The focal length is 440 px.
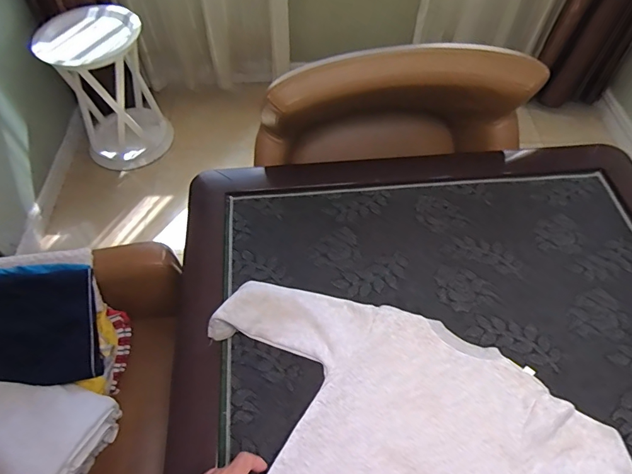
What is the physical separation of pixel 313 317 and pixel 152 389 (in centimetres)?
45.7

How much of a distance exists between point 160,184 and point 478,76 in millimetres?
1459

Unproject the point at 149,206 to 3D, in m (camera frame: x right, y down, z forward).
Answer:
(-0.693, -0.127, 1.763)

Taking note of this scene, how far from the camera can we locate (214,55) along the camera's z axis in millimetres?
2204

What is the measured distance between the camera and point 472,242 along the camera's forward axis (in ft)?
2.836

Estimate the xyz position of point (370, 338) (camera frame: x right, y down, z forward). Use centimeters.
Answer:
(8.7, 16.6, 72.4)

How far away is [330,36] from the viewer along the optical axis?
6.850ft

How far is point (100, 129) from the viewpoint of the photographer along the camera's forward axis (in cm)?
194.6

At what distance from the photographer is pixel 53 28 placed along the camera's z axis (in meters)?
1.607

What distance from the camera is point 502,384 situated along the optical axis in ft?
2.287

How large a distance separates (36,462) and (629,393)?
0.976 meters

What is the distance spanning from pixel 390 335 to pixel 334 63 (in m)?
0.519

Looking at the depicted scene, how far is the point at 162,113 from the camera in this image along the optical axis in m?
2.143

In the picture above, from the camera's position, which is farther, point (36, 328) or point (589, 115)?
point (589, 115)

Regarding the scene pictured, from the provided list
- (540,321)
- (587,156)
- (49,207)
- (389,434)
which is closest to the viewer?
(389,434)

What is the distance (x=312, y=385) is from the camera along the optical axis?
0.680 meters

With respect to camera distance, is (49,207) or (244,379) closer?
(244,379)

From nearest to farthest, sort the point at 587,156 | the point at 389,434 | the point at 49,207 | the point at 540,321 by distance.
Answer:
the point at 389,434 < the point at 540,321 < the point at 587,156 < the point at 49,207

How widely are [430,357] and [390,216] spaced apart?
30.0 centimetres

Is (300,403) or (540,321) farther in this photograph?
(540,321)

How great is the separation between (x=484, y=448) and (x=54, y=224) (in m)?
1.766

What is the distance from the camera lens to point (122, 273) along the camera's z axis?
3.028 ft

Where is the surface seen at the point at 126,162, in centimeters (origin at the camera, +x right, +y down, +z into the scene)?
(-85.2, -33.4, 189.4)
